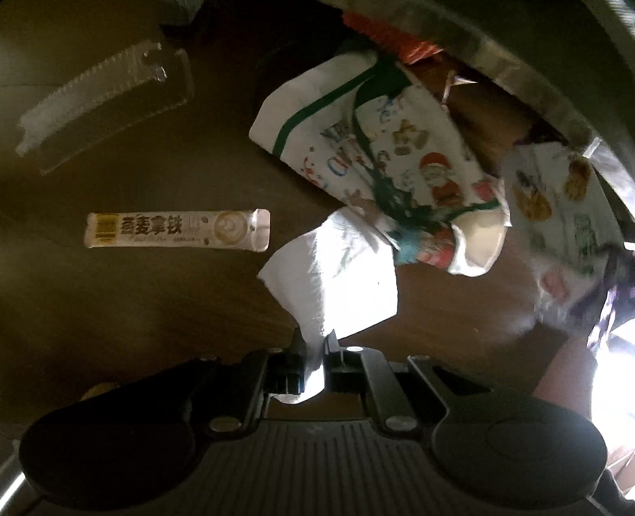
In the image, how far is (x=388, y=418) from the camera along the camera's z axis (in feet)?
0.196

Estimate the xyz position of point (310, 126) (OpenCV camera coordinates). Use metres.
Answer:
(-0.004, -0.081, 0.174)

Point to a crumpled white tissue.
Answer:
(336, 285)

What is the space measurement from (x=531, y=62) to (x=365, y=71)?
0.117m

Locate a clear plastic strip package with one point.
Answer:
(104, 104)

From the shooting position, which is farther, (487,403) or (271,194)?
(271,194)

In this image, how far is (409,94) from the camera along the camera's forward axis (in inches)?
7.41

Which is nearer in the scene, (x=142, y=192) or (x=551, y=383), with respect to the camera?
(x=142, y=192)

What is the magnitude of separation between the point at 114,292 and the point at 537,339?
1.388ft

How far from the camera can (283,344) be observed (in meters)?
0.224

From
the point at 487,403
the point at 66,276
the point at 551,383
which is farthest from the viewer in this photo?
the point at 551,383

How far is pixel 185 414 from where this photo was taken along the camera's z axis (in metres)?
0.058

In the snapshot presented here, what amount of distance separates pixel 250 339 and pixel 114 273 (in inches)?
4.93

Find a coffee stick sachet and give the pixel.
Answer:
(176, 229)

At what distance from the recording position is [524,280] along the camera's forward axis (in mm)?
248

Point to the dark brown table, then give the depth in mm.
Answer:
(136, 317), 212 mm

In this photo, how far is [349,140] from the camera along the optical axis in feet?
0.603

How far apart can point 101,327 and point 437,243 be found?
276 mm

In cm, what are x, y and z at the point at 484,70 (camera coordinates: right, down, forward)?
(11.4, -12.8, 15.2)

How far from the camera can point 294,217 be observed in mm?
217

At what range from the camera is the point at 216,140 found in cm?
20.0
